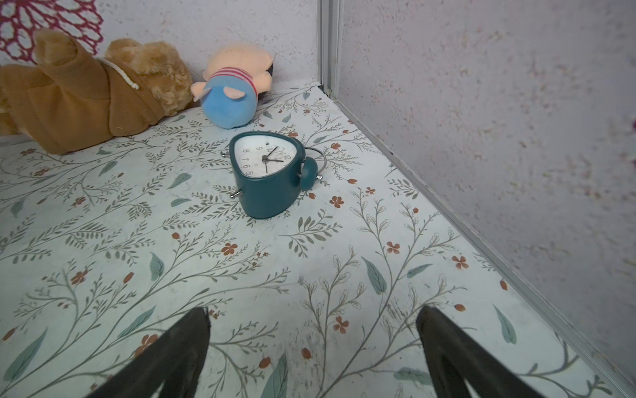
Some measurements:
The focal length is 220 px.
1. hey which is further back, the spot at pixel (541, 63) or the spot at pixel (331, 145)
Answer in a sentence.
The spot at pixel (331, 145) is farther.
2. How far away does the spot at pixel (102, 372) sit from the point where this was shot? Tell me briefly.
Estimated at 0.165 m.
3. What depth does the camera see the spot at pixel (96, 267) at? Tell me briefly.
About 0.218 m.
4. Not the pixel distance, the real one: how far is the spot at pixel (331, 145) from the spot at pixel (541, 63)? Tell me briefly.
Estimated: 0.230 m.
5. The spot at pixel (94, 201): more than 0.6 m from the lens or not?
No
6. What distance separates the spot at pixel (353, 336) from the camera? Tell me briefly.
About 0.179 m from the camera.
